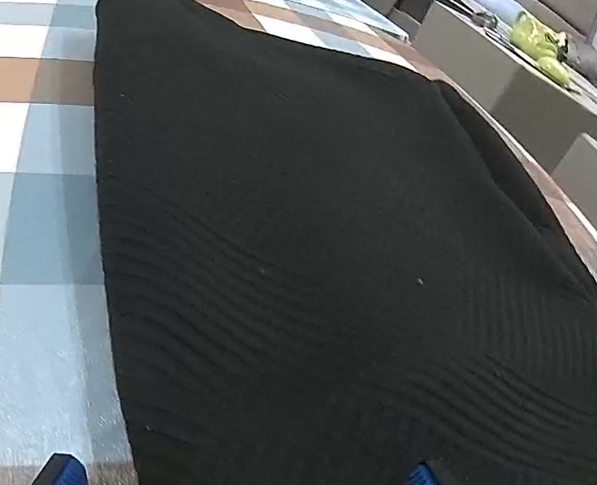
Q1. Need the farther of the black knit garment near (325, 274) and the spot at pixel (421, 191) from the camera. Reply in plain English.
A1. The spot at pixel (421, 191), it's more distant.

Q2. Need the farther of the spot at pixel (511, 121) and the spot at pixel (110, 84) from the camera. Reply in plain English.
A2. The spot at pixel (511, 121), it's more distant.

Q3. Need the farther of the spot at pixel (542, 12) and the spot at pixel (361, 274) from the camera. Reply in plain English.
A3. The spot at pixel (542, 12), it's more distant.

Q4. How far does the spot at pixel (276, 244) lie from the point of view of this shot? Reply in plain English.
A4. Around 7.7 in.

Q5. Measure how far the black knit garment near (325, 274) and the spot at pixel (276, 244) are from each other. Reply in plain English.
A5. Around 0.9 in, point to point.

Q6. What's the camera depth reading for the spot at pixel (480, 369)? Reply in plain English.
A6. Somewhere near 7.1 in.

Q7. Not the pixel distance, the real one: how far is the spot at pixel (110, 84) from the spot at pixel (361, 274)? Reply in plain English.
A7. Around 6.2 in.

